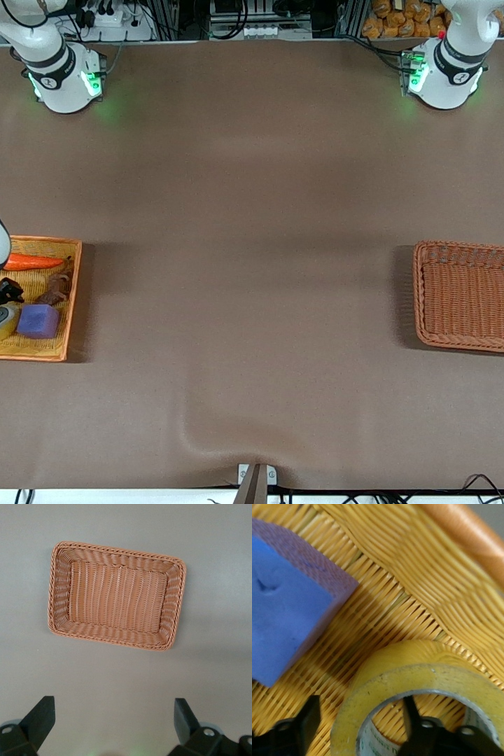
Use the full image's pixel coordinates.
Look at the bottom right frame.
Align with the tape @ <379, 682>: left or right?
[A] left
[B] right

[B] right

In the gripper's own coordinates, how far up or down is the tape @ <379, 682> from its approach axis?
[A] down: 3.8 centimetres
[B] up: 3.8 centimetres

[B] up: 3.8 centimetres

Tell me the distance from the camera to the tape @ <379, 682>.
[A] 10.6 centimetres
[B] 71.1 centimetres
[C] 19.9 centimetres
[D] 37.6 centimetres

[A] 10.6 centimetres

